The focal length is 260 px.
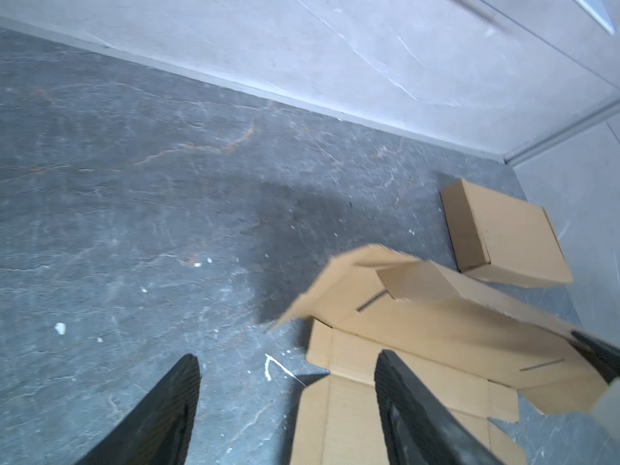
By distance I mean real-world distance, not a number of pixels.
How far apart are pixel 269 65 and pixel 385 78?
21.3 centimetres

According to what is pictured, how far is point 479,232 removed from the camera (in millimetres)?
491

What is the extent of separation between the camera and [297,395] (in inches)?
12.06

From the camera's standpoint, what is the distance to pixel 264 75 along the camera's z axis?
0.427m

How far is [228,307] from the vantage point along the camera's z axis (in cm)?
29.9

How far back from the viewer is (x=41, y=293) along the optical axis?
0.224m

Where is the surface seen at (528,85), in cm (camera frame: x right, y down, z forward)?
(44.4, -28.2, 56.0)

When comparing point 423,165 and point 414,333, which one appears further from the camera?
point 423,165

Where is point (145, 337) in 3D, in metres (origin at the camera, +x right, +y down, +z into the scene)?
(-0.166, 0.098, 0.253)

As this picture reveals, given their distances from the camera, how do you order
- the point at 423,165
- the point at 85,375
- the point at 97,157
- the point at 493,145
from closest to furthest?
the point at 85,375, the point at 97,157, the point at 423,165, the point at 493,145

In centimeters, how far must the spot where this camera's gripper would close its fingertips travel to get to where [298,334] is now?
24.4

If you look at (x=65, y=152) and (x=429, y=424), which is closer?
(x=429, y=424)

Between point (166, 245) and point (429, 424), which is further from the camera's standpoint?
point (166, 245)

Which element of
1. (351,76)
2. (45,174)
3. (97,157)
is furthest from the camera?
(351,76)

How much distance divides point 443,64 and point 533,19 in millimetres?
128

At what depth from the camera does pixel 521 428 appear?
0.454 m

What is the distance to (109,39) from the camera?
12.86 inches

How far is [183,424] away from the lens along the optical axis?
0.082m

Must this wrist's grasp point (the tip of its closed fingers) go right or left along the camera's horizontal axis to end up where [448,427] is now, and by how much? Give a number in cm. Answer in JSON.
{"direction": "right", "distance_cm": 4.1}

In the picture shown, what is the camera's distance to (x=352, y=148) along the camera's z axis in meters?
0.488

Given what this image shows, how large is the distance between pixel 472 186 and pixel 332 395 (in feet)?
1.478

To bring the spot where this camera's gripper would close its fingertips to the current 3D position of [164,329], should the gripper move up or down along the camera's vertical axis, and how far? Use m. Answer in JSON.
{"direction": "down", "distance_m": 0.048}

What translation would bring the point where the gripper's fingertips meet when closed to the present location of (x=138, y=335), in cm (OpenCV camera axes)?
(-16.3, 4.9, 15.4)

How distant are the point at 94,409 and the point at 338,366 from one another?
0.825 feet

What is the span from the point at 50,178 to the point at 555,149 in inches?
41.69

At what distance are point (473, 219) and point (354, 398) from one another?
360 mm

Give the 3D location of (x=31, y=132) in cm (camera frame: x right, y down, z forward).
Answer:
(-30.6, -10.2, 25.5)
